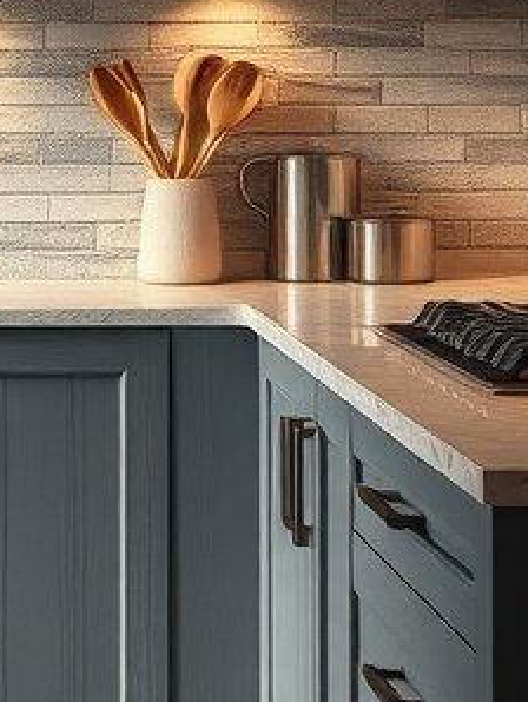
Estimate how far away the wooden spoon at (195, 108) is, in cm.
467.2
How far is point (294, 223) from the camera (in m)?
4.660
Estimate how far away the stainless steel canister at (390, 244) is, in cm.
456.2
